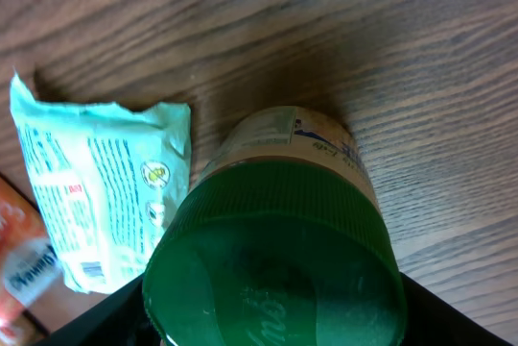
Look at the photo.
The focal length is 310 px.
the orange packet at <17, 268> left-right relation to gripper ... Left
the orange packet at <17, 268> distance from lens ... 15.6 centimeters
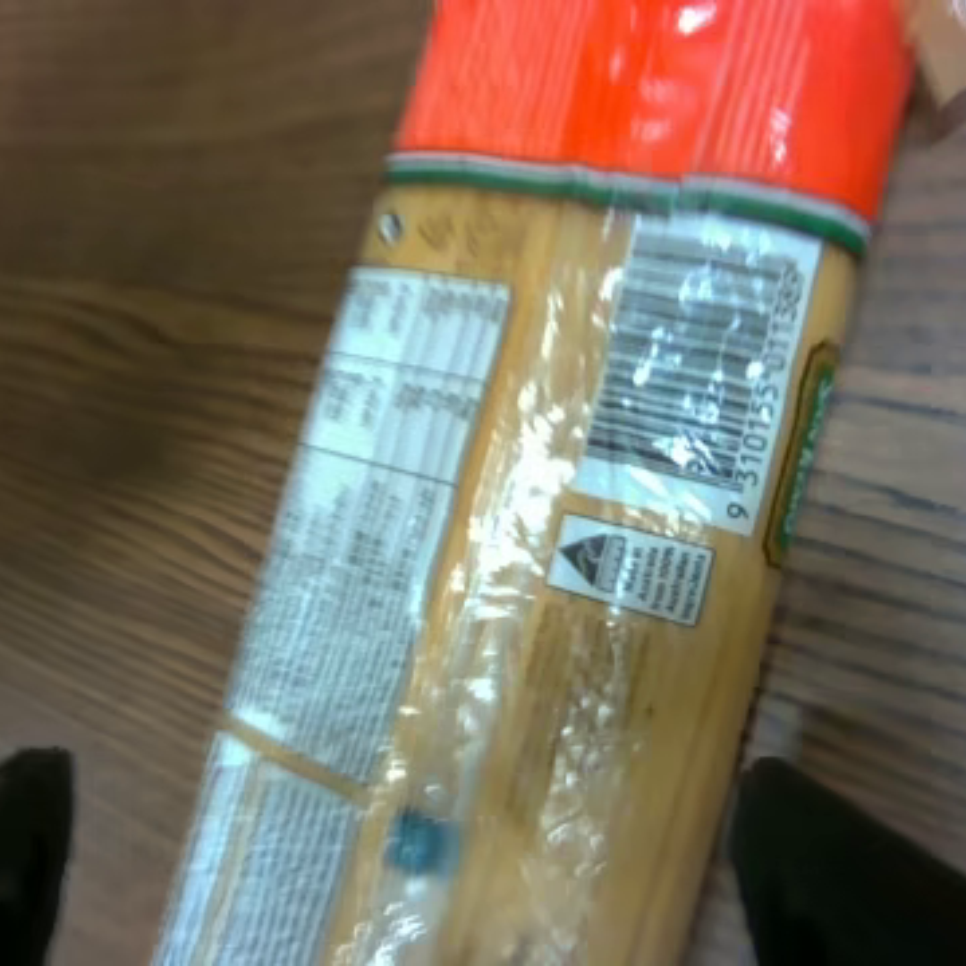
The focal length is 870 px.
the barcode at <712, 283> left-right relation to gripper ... Right
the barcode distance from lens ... 12.6 centimeters
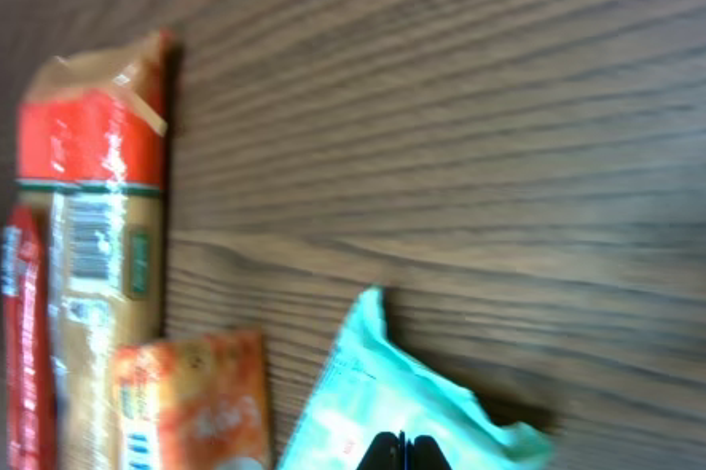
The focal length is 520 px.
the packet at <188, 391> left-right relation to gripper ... Left
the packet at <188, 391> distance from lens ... 18.2 centimeters
